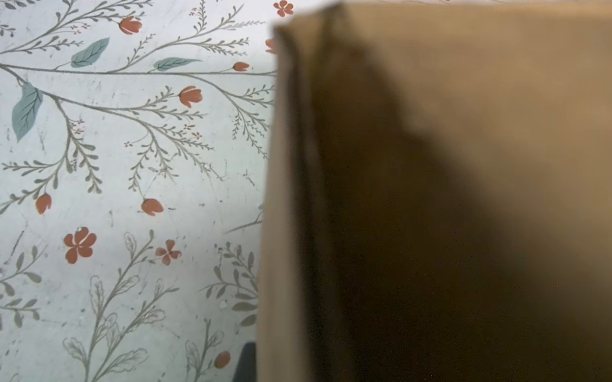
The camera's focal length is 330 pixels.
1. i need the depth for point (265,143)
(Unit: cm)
~20.4 centimeters
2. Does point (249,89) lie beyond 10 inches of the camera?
no
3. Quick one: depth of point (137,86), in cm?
~20.0 centimeters
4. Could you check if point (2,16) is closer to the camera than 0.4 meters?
yes
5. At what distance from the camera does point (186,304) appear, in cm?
~16.0 centimeters
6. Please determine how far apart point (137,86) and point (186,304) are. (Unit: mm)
~133 millimeters
